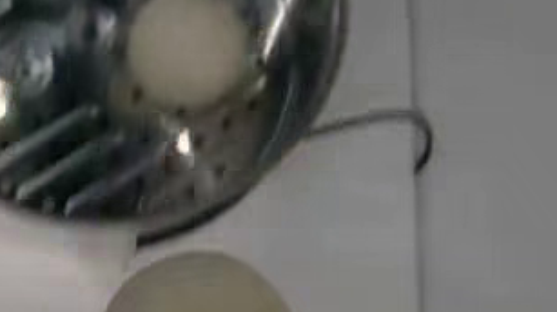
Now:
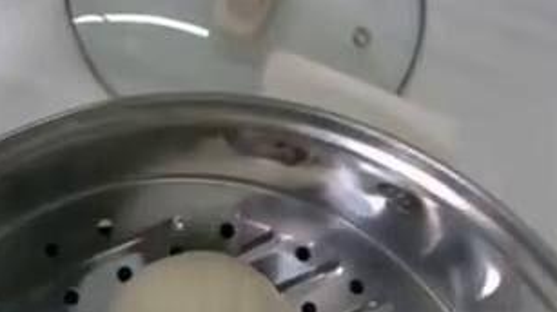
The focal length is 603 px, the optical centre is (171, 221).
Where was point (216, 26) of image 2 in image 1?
out of view
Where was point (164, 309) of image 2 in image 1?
moved
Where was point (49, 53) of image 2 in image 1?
out of view
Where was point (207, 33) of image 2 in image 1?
out of view
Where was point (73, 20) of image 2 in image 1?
out of view
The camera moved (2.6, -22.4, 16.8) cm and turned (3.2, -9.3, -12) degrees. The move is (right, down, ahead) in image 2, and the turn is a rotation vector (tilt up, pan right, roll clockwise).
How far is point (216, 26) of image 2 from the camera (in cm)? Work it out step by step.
Match in image 1: out of view, so can't triangulate
Depth ≈ 45.6 cm
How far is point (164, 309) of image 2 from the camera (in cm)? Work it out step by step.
Match in image 1: it moved, so can't triangulate
Depth ≈ 23.1 cm
